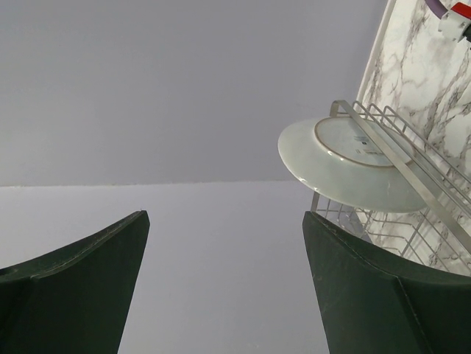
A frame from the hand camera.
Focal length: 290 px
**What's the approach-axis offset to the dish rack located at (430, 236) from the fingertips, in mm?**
That'd be 125 millimeters.

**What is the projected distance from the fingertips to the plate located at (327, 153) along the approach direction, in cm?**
16.7 centimeters.

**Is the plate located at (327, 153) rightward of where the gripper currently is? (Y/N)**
Y

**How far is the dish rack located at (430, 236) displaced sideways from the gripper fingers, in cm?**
Probably 29.2 centimeters right.

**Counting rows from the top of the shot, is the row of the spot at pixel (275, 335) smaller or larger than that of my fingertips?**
The row number is larger for the spot at pixel (275, 335).

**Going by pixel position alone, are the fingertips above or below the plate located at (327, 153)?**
The fingertips appear below the plate located at (327, 153) in the picture.

